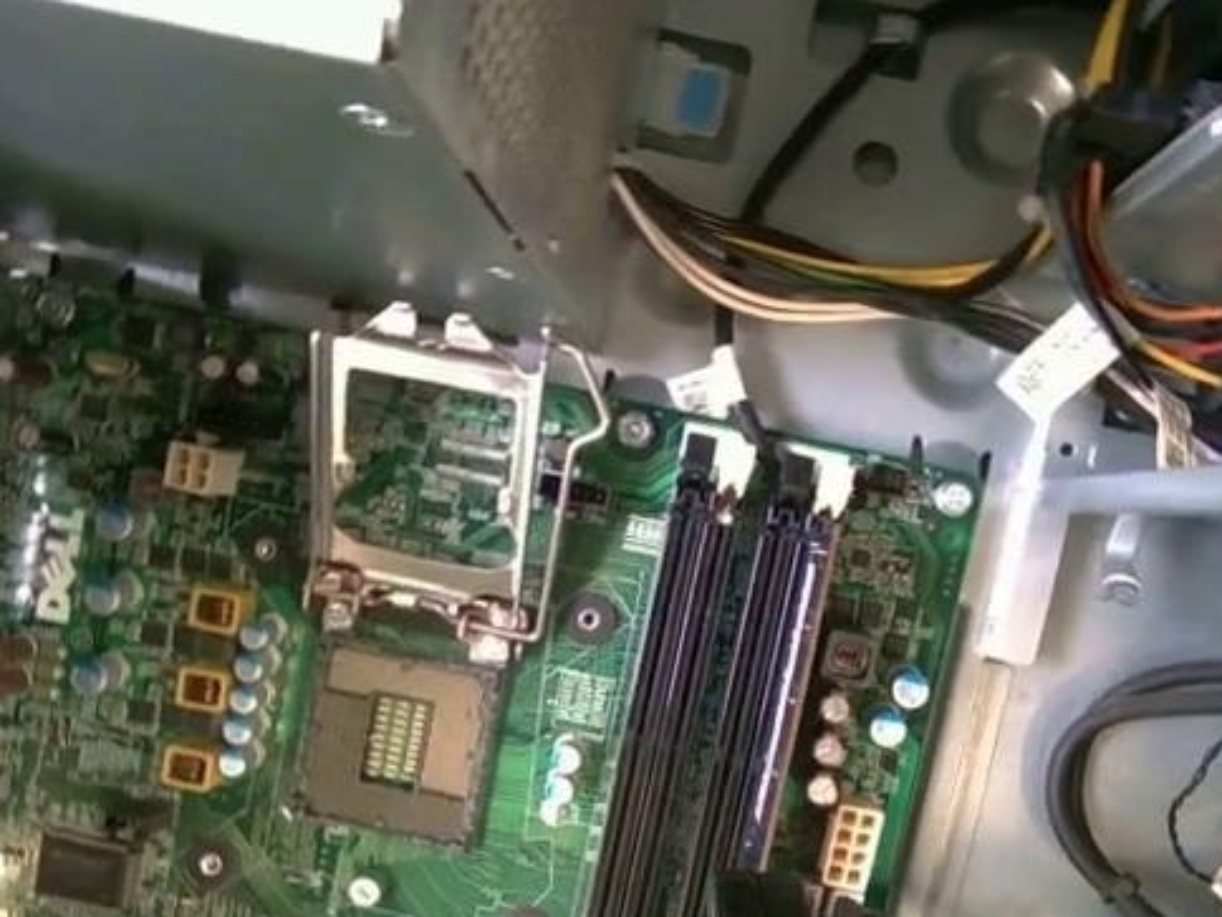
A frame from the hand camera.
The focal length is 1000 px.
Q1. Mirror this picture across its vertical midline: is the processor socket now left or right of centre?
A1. right

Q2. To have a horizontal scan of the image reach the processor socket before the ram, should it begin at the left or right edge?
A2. left

